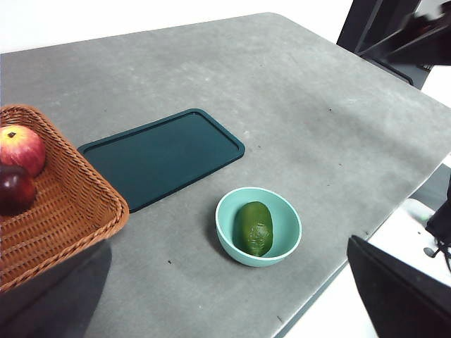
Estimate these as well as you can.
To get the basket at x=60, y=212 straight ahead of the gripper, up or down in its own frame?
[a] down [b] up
[a] down
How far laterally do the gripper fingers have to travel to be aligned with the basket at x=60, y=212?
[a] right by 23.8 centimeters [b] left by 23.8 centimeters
[b] left by 23.8 centimeters
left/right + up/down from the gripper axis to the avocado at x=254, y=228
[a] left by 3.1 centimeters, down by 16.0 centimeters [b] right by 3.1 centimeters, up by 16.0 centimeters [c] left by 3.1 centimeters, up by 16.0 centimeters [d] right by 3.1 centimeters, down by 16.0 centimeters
[d] right by 3.1 centimeters, down by 16.0 centimeters
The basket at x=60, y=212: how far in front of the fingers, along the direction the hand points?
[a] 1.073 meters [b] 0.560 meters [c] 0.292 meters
[c] 0.292 meters
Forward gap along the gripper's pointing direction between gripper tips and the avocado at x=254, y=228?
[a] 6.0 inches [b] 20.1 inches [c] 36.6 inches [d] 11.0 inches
[d] 11.0 inches
